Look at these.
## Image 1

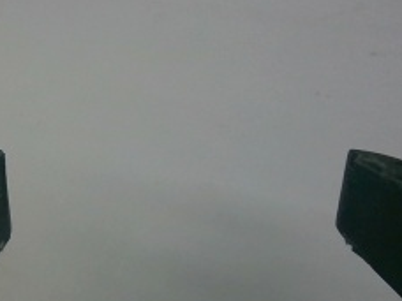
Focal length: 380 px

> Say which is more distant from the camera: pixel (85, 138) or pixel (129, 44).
pixel (129, 44)
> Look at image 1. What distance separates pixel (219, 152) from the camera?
approx. 0.206 meters
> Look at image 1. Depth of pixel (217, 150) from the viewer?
approx. 0.207 meters
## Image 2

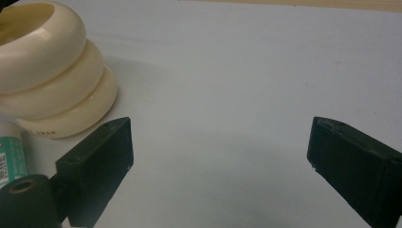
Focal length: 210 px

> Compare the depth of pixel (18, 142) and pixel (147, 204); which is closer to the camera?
pixel (147, 204)
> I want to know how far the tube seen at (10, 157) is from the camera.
approx. 0.178 meters
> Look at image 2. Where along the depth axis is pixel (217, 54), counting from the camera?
approx. 0.261 meters
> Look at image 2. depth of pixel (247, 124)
approx. 0.193 meters
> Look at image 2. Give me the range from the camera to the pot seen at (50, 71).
approx. 0.157 meters
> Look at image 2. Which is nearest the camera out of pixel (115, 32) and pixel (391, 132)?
pixel (391, 132)
